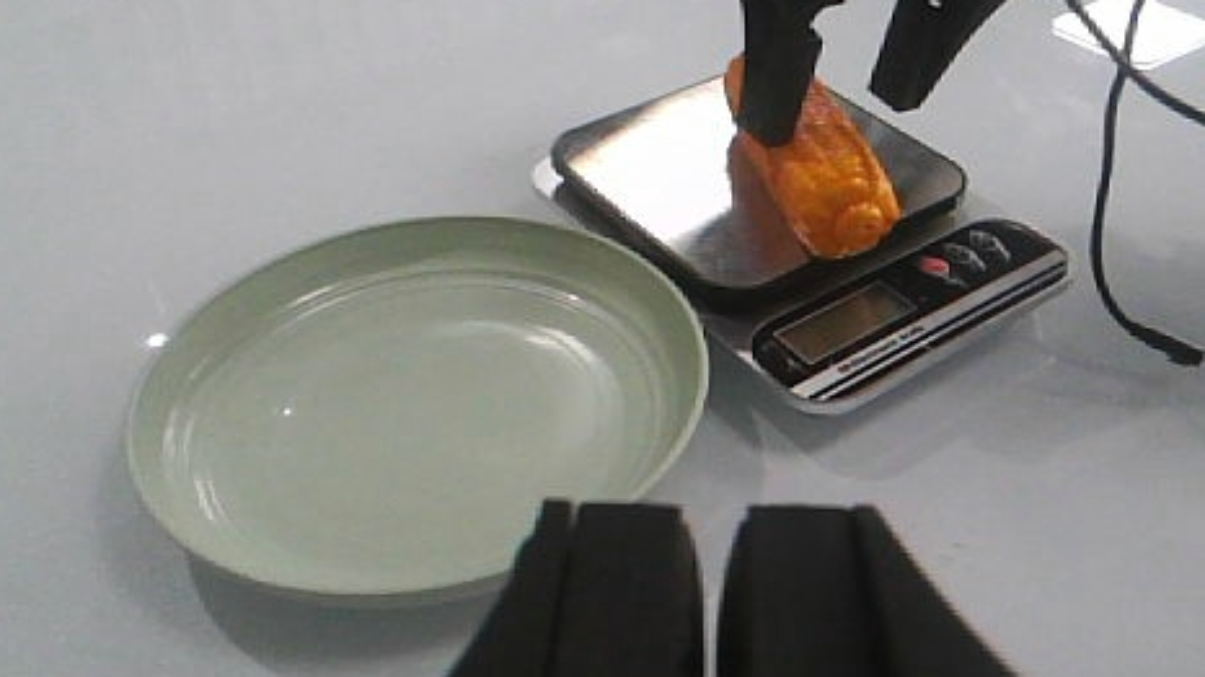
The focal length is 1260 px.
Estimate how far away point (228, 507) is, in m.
0.42
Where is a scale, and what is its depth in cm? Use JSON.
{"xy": [833, 329], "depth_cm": 47.1}
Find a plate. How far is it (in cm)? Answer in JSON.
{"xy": [358, 425], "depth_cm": 45.6}
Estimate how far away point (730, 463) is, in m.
0.45
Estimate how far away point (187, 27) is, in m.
0.73
